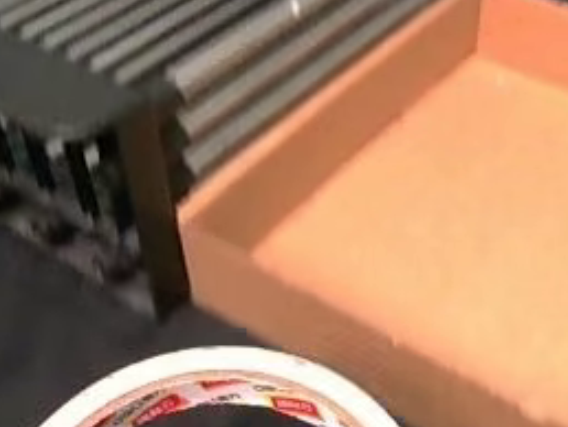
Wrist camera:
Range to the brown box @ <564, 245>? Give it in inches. 12.3
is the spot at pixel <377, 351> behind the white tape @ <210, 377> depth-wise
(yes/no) Yes.
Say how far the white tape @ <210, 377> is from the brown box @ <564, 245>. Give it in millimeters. 171
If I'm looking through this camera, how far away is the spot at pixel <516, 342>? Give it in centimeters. 28.1
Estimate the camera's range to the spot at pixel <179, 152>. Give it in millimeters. 275
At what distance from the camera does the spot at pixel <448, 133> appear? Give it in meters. 0.367
